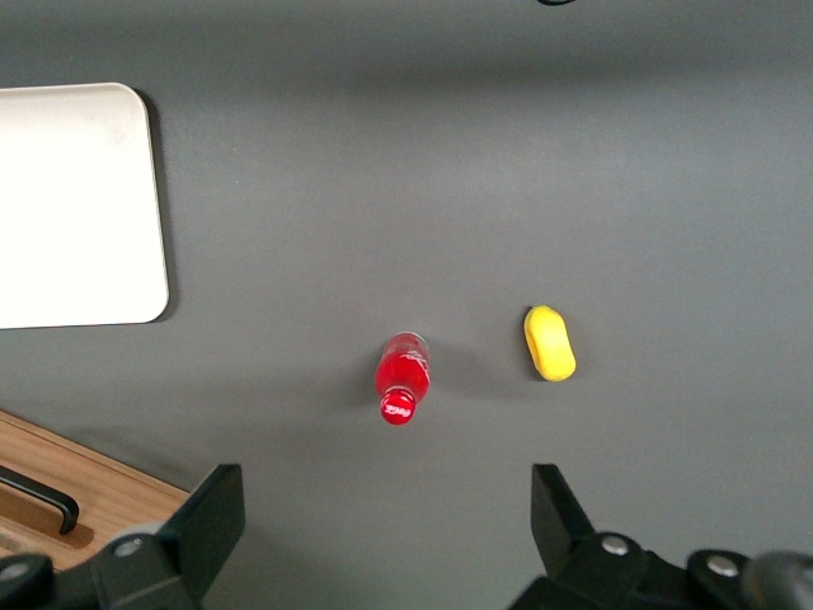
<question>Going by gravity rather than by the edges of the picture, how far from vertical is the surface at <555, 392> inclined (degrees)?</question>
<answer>Approx. 90 degrees.</answer>
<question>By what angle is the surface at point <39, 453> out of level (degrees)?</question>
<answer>Approx. 83 degrees.</answer>
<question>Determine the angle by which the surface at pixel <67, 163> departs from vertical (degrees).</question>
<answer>Approx. 90 degrees.</answer>
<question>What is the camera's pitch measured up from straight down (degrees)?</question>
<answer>Approx. 7 degrees.</answer>
